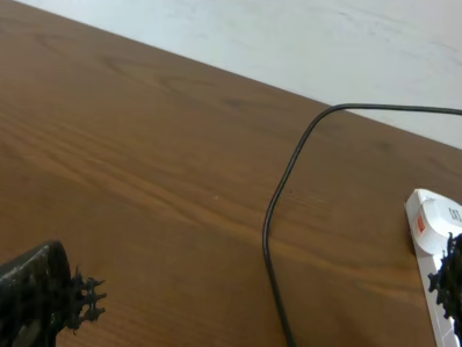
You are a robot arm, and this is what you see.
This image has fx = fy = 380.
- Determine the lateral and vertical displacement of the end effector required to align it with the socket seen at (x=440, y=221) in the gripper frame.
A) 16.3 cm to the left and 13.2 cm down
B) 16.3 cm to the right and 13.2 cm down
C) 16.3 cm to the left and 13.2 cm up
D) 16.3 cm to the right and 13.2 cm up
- B
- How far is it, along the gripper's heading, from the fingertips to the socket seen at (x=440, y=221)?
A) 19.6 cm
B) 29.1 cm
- A
